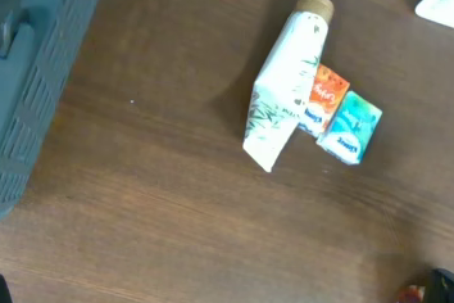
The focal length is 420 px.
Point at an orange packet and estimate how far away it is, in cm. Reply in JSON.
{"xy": [328, 90], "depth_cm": 49.5}
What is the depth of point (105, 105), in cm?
46.4
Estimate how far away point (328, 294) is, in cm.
49.0
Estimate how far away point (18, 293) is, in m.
0.42
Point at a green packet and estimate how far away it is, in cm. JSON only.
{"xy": [349, 134], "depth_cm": 49.0}
